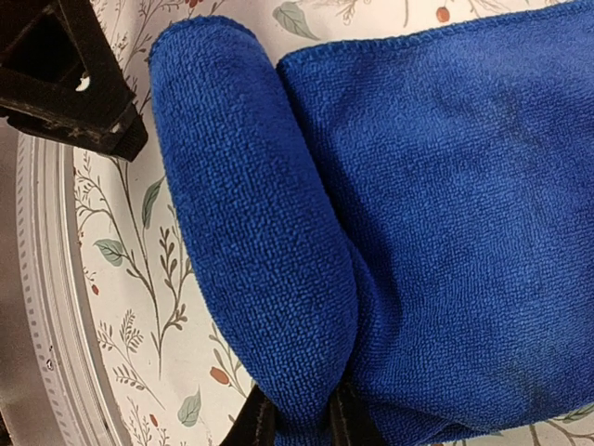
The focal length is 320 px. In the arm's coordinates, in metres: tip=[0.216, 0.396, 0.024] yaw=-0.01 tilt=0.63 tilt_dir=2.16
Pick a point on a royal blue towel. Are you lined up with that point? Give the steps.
Royal blue towel: at (384, 197)
Going straight down, the gripper lands at: (302, 382)
Error right in the image: about 0.025 m
Error up in the image: about 0.058 m
Image right, in the arm's axes = (cos(yaw), sin(yaw)) = (cos(-0.01), sin(-0.01)) = (1.000, -0.010)
Image up, in the arm's axes = (-sin(yaw), cos(yaw)) = (0.010, 1.000)
Move = error right * image right + error up * image up = 0.025 * (1.000, -0.010) + 0.058 * (0.010, 1.000) = (0.026, 0.058) m
New position = tip + move = (0.216, 0.396) + (0.026, 0.058) = (0.242, 0.454) m
Length of the move = sqrt(0.026^2 + 0.058^2) = 0.064 m
Lined up (within 0.02 m)? 0.064 >= 0.02, so no
